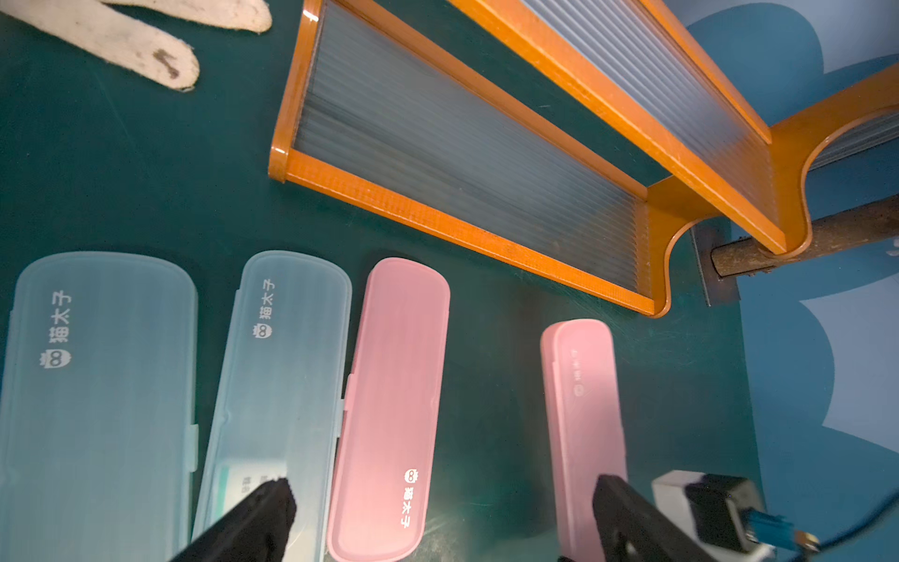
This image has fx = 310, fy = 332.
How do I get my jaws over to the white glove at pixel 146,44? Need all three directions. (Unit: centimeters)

Left: 19.7 cm, then up: 13.8 cm, then forward: 19.7 cm

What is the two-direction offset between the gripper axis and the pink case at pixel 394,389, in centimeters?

Left: 3.9 cm, then down: 8.0 cm

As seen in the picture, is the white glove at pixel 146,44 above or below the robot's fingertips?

Above

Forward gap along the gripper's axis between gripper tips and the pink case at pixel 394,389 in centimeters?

12.9 cm

